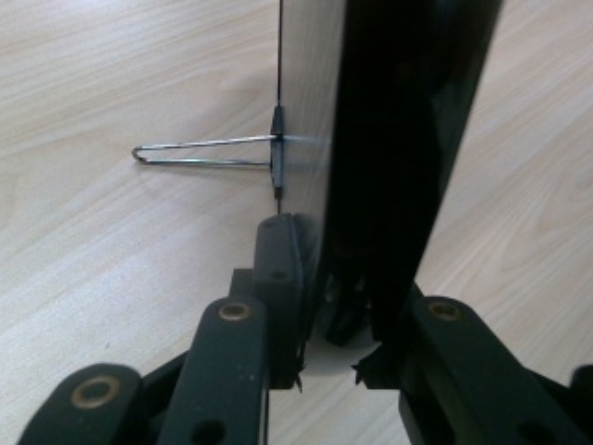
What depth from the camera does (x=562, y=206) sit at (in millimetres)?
265

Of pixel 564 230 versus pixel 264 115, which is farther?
pixel 564 230

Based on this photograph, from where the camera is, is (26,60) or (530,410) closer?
(530,410)

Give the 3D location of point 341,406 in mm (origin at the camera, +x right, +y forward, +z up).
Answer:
(20, 184, -84)

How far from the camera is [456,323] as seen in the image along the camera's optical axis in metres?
0.071

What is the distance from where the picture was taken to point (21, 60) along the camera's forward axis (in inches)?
8.05

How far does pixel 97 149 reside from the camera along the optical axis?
198mm

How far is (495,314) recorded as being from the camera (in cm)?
22.3

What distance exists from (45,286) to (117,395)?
142 millimetres

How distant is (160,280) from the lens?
183mm

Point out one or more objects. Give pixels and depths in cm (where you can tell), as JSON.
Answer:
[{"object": "wire stand", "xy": [199, 154]}, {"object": "thin black plate", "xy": [401, 139], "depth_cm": 5.1}]

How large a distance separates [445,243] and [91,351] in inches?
7.40

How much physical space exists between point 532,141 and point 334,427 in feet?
0.746

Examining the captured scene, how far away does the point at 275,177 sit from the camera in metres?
0.210

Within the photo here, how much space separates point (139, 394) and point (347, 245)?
38mm

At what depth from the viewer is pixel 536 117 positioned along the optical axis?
0.290 meters

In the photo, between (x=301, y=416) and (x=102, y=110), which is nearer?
(x=301, y=416)

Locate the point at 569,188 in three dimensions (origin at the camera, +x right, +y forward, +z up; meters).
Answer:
(0.179, 0.272, 0.023)
